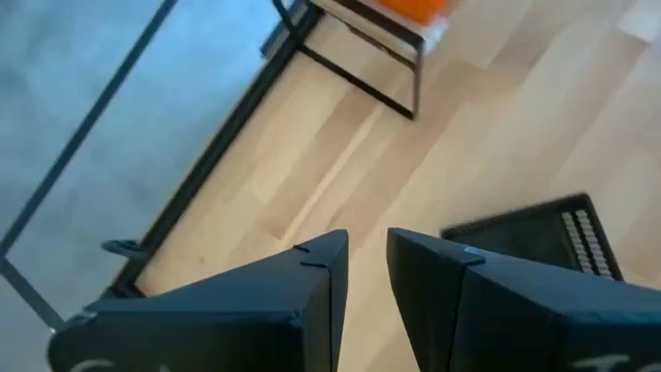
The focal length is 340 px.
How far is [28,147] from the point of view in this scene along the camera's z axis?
4.683 ft

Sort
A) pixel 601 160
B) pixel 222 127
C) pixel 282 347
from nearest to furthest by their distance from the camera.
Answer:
1. pixel 282 347
2. pixel 601 160
3. pixel 222 127

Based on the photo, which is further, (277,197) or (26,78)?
(26,78)

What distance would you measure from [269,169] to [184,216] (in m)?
0.14

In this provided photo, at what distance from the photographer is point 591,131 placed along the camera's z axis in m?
0.40

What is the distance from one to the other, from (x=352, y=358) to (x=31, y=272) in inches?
61.05

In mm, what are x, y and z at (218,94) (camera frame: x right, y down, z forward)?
(-445, -360, 1295)

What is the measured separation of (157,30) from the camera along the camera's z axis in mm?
1387

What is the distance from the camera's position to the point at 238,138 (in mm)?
490

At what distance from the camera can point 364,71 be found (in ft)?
1.54

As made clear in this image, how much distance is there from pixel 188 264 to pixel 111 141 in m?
1.17

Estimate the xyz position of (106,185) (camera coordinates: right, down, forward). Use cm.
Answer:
(-90.8, -0.8, 133.0)

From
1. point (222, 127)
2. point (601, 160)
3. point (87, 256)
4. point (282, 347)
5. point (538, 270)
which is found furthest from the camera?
point (87, 256)

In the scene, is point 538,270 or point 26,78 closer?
point 538,270

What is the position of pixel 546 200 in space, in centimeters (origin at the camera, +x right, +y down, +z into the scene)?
(25.8, 1.6, 40.0)

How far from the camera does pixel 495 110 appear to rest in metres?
0.43

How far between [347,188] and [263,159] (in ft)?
0.42

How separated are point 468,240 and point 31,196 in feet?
5.71

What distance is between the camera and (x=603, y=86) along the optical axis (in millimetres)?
407

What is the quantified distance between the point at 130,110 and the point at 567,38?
1.47 metres

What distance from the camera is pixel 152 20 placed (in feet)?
4.60

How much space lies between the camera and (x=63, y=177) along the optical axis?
1377 millimetres

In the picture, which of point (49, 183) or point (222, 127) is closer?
point (222, 127)
